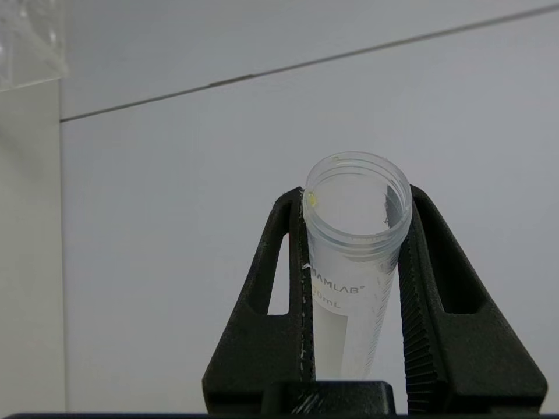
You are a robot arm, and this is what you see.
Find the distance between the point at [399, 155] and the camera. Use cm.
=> 33.9
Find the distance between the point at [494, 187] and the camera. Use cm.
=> 31.5
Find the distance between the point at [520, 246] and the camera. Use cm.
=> 29.6
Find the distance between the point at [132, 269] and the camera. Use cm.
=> 34.1
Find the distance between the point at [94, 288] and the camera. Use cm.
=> 34.2
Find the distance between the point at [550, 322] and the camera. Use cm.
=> 27.4
